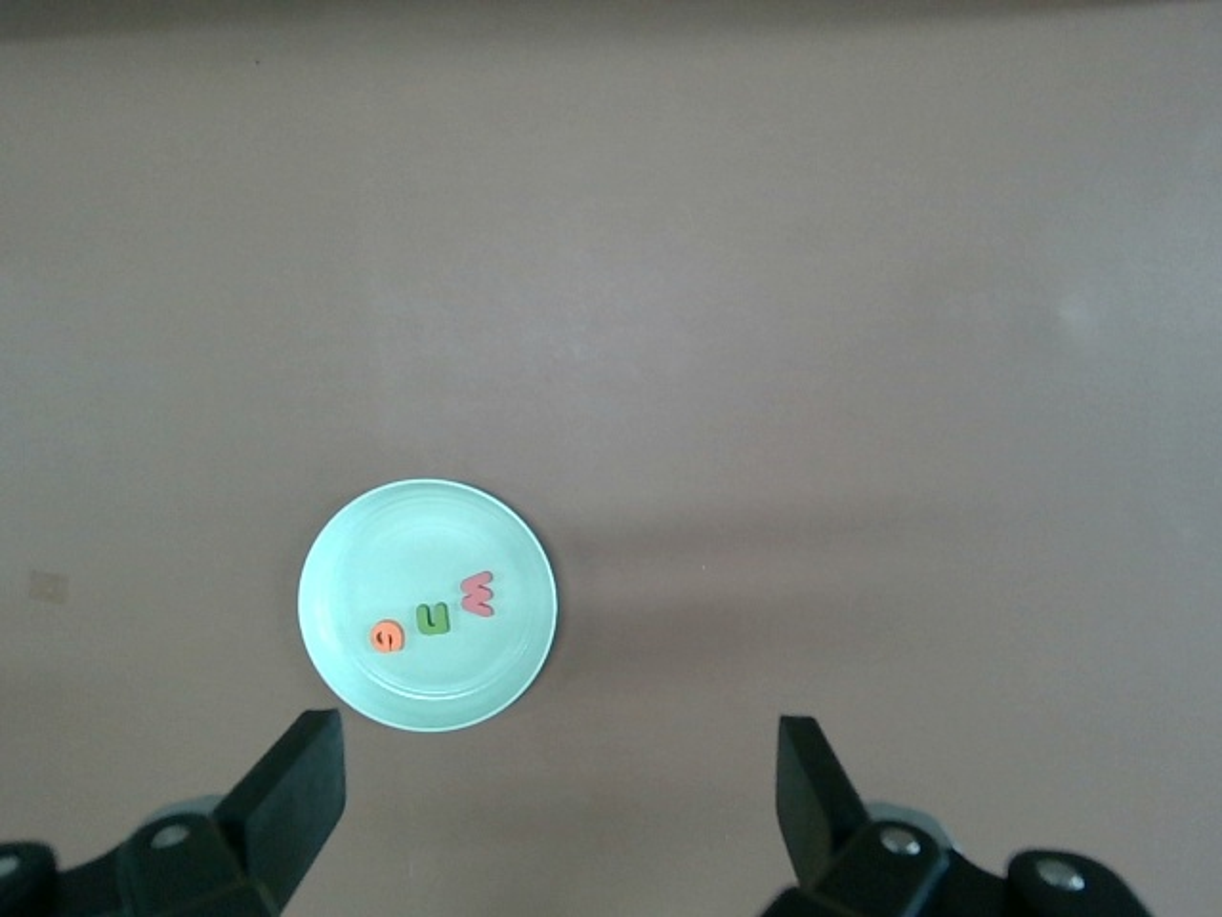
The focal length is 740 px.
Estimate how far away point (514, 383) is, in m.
0.581
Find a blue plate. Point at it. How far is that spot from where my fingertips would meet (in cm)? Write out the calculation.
Where the fingertips would meet: at (567, 730), depth ≈ 16.4 cm
Blue plate: at (426, 597), depth ≈ 58.8 cm
Ahead = object depth - fingertip depth = 58.8 - 16.4 = 42.4 cm
Right of the fingertips ≈ -14.0 cm
Down from the fingertips ≈ 4.8 cm
Total distance = sqrt(ahead^2 + right^2 + down^2) = sqrt(42.4^2 + (-14.0)^2 + 4.8^2) = 44.9 cm
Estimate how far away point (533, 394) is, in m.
0.581
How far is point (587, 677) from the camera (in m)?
0.597
